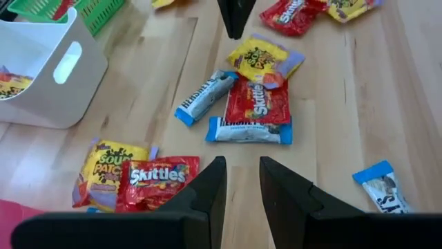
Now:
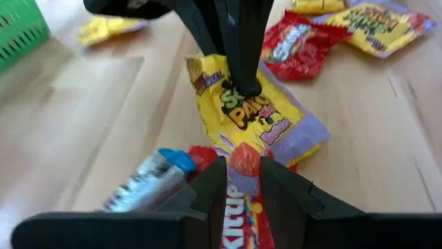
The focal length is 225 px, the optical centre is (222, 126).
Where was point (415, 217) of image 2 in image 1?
on the gripper
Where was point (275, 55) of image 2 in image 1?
[281, 19]
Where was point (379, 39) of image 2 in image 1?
[343, 11]
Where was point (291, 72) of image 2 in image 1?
[289, 30]
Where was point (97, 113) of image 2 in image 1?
[175, 52]
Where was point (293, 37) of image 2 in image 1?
[293, 7]
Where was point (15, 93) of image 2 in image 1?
[119, 39]
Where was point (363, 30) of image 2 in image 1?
[336, 4]
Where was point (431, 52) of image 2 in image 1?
[374, 20]
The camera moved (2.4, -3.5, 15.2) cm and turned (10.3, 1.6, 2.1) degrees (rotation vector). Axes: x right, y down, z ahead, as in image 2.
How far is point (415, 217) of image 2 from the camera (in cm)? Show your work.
Same point in image 1: it moves with the camera, so can't triangulate
Depth: about 3.5 cm
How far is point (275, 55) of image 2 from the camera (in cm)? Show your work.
Same point in image 1: (281, 19)
Lens distortion: small
Corrected for the turn = (281, 19) rotated by (-10.3, -1.6, -2.1) degrees = (268, 64)
Shift in y = 64 - 55 = 9 px, too small to triangulate
Depth: about 18.8 cm
